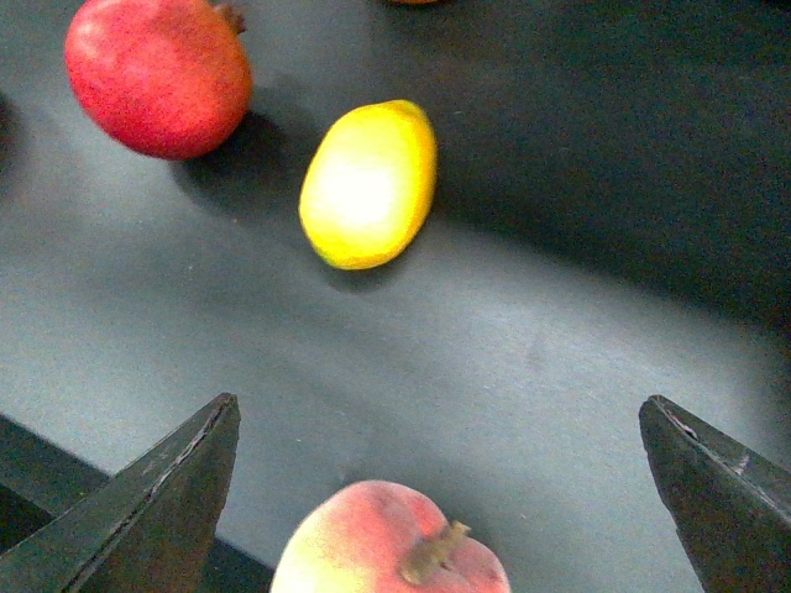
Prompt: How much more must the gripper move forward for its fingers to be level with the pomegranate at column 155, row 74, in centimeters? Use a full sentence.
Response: Only counting the approach direction, the pomegranate at column 155, row 74 is forward of the fingertip plane by 15.5 cm.

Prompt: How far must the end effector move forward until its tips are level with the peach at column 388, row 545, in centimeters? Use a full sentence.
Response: In the pointing direction, the distance still to close between the jaws and the peach at column 388, row 545 is 1.9 cm.

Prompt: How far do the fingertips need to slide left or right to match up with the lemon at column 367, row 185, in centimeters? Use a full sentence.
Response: The side-to-side move that centers the gripper on the lemon at column 367, row 185 is 2.0 cm to the left.

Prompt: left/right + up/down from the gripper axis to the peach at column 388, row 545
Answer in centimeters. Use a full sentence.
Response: The sideways and vertical offset from the gripper's axis to the peach at column 388, row 545 is 1.0 cm to the left and 7.4 cm down.

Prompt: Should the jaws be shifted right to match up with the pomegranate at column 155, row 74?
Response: No

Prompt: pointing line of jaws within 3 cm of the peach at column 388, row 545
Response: No

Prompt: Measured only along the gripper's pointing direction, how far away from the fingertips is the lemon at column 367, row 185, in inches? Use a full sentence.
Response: The gripper's remaining advance to be level with the lemon at column 367, row 185 is 4.8 in.

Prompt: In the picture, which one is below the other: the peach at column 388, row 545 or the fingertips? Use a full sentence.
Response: In the picture, the peach at column 388, row 545 is below the fingertips.

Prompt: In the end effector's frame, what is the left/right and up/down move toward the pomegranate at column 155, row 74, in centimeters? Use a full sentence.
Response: In the tool frame, pointing the fingers straight at the pomegranate at column 155, row 74 calls for a shift of 11.2 cm to the left and 5.0 cm up.

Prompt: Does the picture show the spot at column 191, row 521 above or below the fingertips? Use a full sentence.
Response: The spot at column 191, row 521 appears below the fingertips in the picture.

